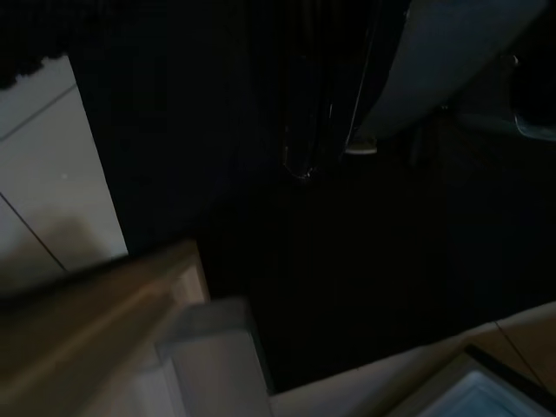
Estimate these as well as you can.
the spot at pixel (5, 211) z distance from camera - 58.2 cm
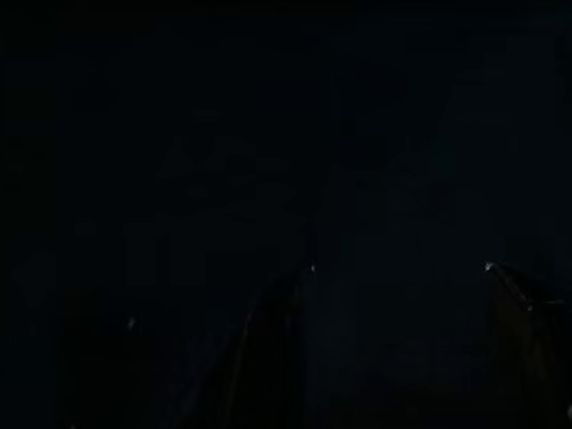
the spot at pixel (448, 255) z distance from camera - 58.2 cm
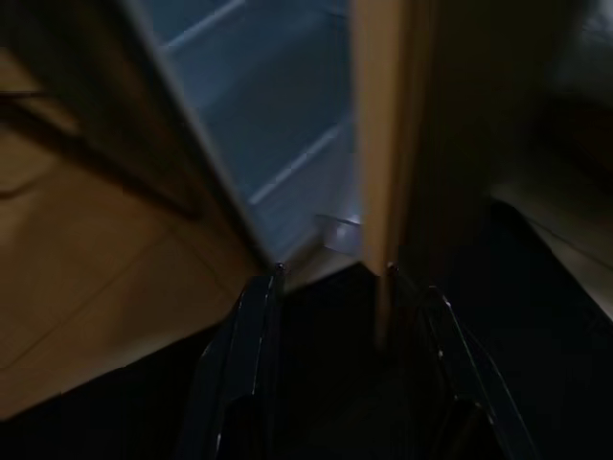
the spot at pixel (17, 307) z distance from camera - 91.3 cm
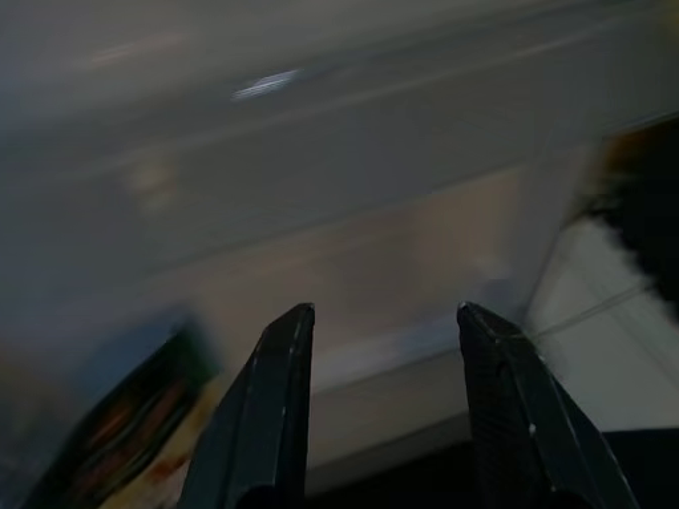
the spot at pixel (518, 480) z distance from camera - 7.4 cm
